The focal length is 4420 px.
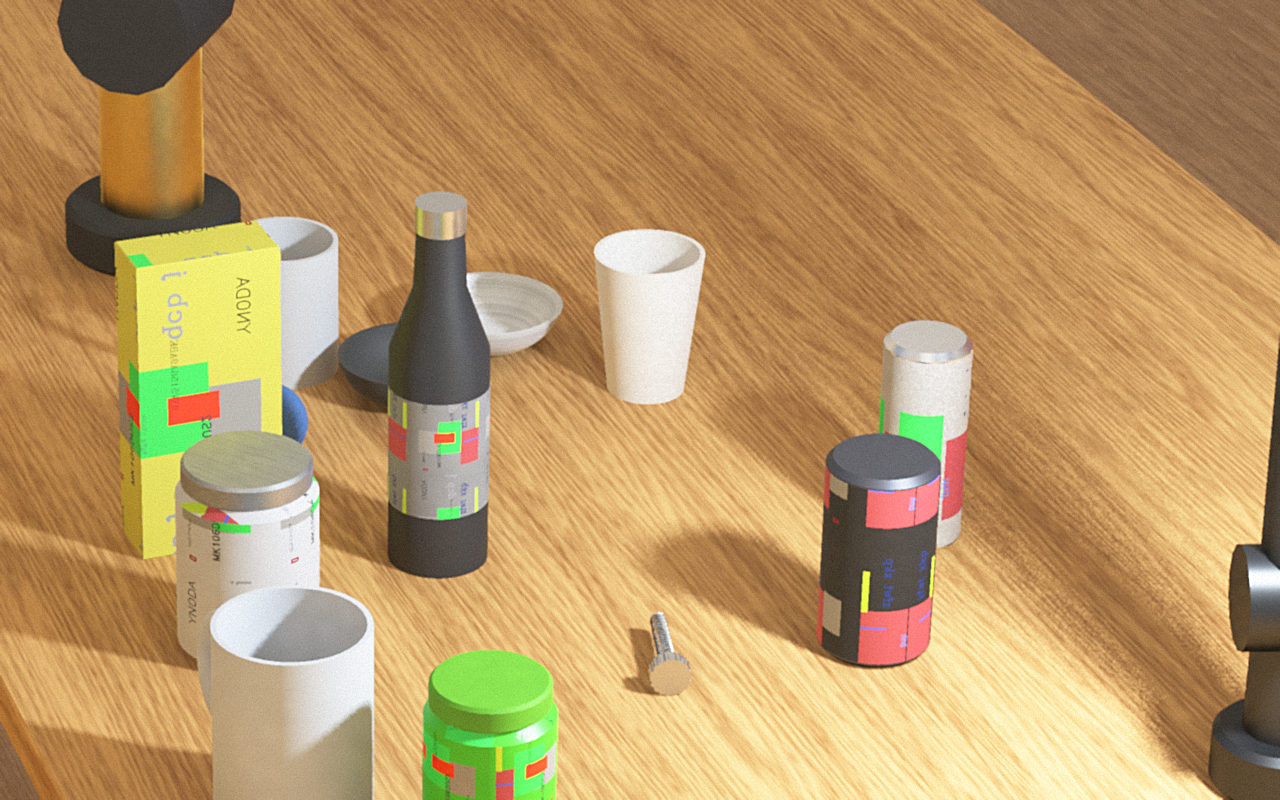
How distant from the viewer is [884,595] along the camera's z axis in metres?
2.515

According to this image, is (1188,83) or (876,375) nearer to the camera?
(876,375)

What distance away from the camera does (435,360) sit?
2558 millimetres

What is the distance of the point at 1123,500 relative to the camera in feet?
8.973

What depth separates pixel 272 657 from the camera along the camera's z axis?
238.9cm

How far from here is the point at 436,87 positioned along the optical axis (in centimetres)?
329.6

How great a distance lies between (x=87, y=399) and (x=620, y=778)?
22.09 inches

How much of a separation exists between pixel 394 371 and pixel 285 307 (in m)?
0.254

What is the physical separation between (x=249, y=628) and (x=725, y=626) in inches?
13.04

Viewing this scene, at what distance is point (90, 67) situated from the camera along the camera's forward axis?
2.926 meters

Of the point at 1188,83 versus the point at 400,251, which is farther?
the point at 1188,83

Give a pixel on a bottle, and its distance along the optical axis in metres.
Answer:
(439,406), 2.569 metres

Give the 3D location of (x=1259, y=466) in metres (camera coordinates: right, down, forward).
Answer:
(0.390, 0.042, 2.781)

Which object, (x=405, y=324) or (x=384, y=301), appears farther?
(x=384, y=301)

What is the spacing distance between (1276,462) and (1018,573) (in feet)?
1.079

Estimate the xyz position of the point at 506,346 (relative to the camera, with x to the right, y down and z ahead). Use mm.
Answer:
(-87, -35, 2866)

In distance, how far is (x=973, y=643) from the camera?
257.0 centimetres

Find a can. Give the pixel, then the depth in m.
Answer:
(878,550), 2.502 m

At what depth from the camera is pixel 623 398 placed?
9.311 ft
